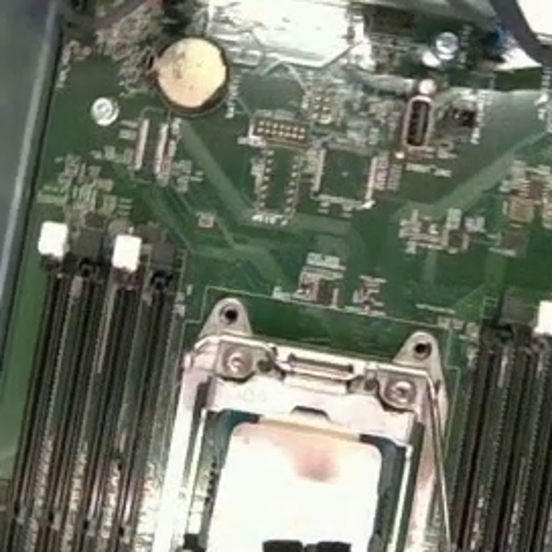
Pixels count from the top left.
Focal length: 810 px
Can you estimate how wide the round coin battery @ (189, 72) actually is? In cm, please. It measures about 2.1 cm.
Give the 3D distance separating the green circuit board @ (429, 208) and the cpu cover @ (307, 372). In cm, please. I'd say 5.9 cm.
